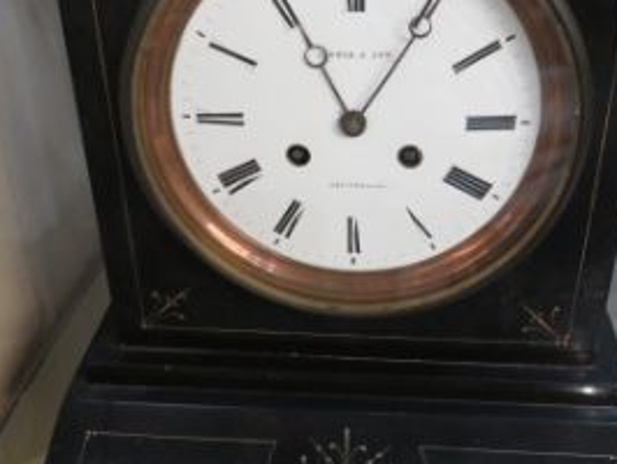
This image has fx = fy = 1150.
Of the black slate clock case and the clock hand at pixel (414, 33), the more remote from the camera is the black slate clock case.
The depth of the brass bezel is 436 mm.
